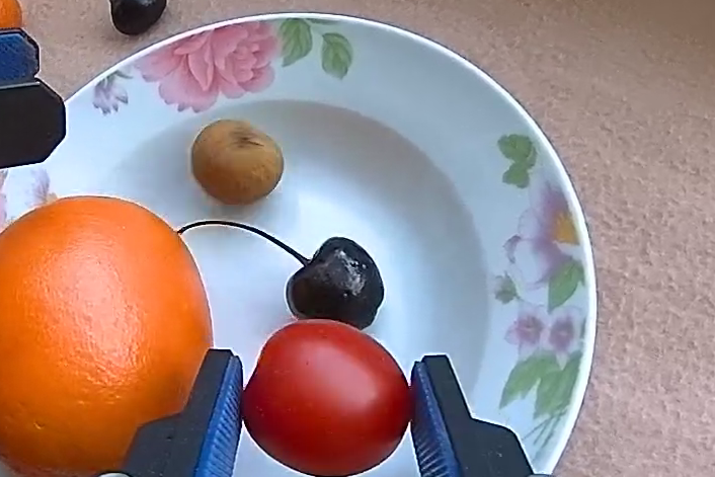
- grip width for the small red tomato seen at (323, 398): 1.2 in.
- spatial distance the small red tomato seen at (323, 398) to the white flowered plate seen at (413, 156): 3.4 in.
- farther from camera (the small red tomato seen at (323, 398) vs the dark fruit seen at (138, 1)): The dark fruit.
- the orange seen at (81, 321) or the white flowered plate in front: The orange.
